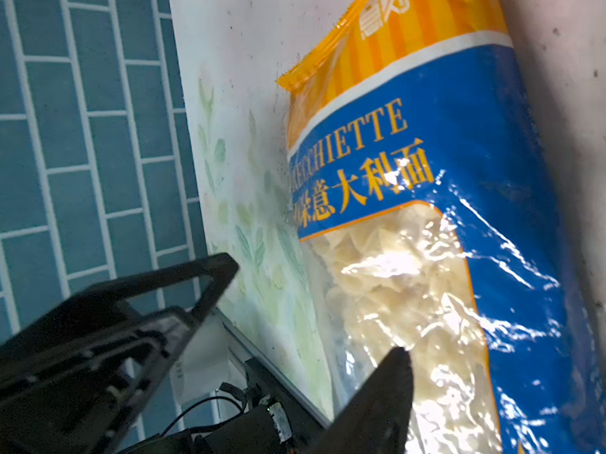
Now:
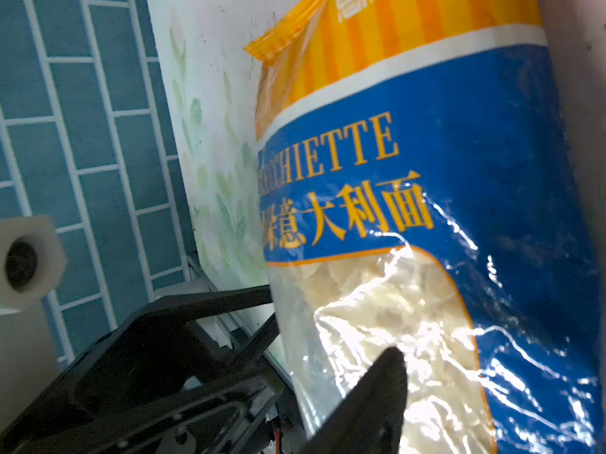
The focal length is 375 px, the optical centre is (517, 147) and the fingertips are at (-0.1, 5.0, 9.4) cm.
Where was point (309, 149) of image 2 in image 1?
[339, 137]
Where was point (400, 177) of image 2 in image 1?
[408, 144]
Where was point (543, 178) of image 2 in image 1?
[514, 138]
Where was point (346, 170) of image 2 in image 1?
[367, 147]
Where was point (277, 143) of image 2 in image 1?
[311, 140]
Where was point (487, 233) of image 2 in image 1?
[475, 182]
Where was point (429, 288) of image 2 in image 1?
[434, 224]
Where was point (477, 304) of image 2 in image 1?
[469, 238]
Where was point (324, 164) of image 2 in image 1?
[350, 145]
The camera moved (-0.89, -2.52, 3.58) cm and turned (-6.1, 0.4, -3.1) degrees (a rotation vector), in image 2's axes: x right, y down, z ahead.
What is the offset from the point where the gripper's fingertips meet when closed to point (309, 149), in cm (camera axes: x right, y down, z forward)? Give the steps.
In image 1: (339, 137)
Lens distortion: small
Corrected for the turn = (339, 137) rotated by (6.1, -0.4, 3.1) degrees = (336, 87)
Shift in y = 87 − 149 = -62 px
Pixels from centre = 87 − 147 = -60 px
Depth = (focal length × move down − pixels from centre × move ahead) / shift = (375 × (-2.52) − (-60) × 3.58) / (-62) = (-945 − (-214.8)) / (-62) = -730.2 / (-62) = 11.8 cm
Right of the camera = (x − centre x) × depth / focal length = (309 − 517) × 11.8 / 375 = -6.5 cm
Down from the camera = (y − centre y) × depth / focal length = (149 − 147) × 11.8 / 375 = 0.1 cm
Offset = (right, down, depth) − fingertips = (-6.5, 0.1, 11.8) − (-0.1, 5.0, 9.4) = (-6.4, -4.9, 2.4) cm
Between the fingers? no
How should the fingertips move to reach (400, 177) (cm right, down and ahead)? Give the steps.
In image 1: (408, 144)
Lens distortion: small
Corrected for the turn = (408, 144) rotated by (6.1, -0.4, 3.1) degrees = (406, 98)
Shift in y = 98 − 177 = -79 px
Pixels from centre = 98 − 147 = -49 px
Depth = (focal length × move down − pixels from centre × move ahead) / shift = (375 × (-2.52) − (-49) × 3.58) / (-79) = (-945 − (-175.42)) / (-79) = -769.58 / (-79) = 9.7 cm
Right of the camera = (x − centre x) × depth / focal length = (400 − 517) × 9.7 / 375 = -3.0 cm
Down from the camera = (y − centre y) × depth / focal length = (177 − 147) × 9.7 / 375 = 0.8 cm
Offset = (right, down, depth) − fingertips = (-3.0, 0.8, 9.7) − (-0.1, 5.0, 9.4) = (-2.9, -4.2, 0.3) cm
Between the fingers? no
